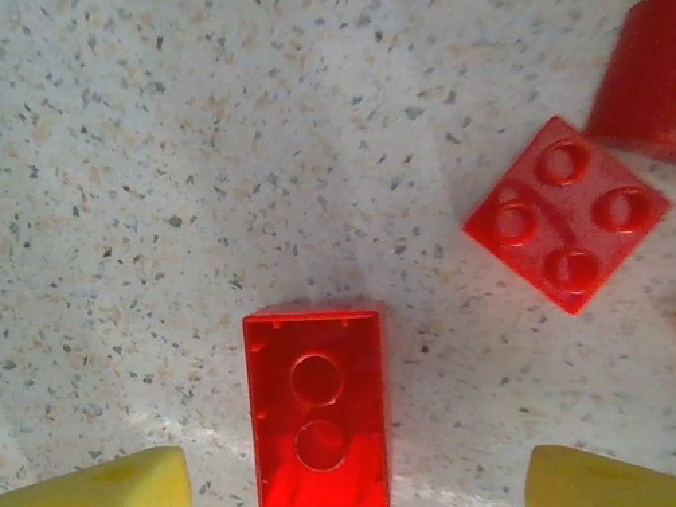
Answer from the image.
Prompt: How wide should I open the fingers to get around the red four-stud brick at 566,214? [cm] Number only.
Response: 3.0

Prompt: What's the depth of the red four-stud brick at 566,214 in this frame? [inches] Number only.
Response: 4.3

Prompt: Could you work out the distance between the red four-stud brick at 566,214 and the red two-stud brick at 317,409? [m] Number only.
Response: 0.070

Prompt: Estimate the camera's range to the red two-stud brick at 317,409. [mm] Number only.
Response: 122

